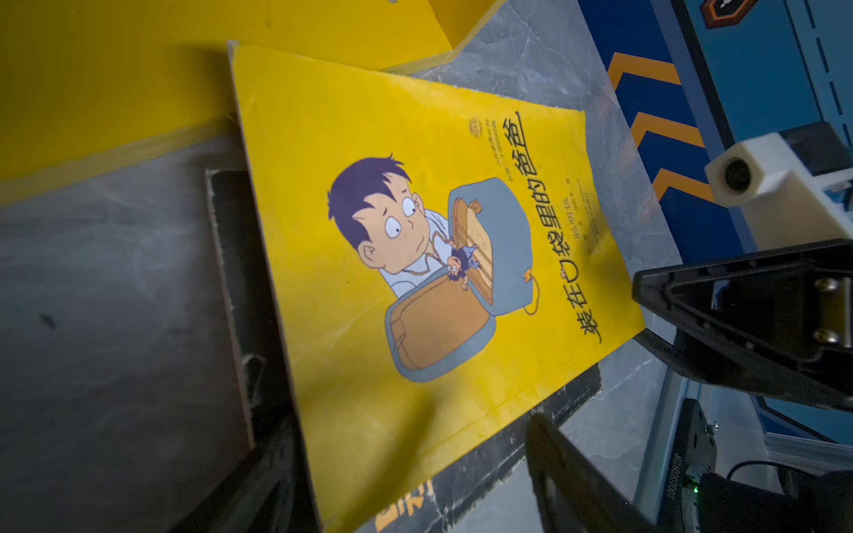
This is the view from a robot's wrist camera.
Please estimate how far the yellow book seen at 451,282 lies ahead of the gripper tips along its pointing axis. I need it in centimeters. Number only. 4.9
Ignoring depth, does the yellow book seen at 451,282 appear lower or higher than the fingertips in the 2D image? higher
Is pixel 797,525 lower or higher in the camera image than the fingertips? lower
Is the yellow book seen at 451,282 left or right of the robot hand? right
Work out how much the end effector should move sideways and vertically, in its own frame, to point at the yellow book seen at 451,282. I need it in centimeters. 1.7 right; 2.3 up
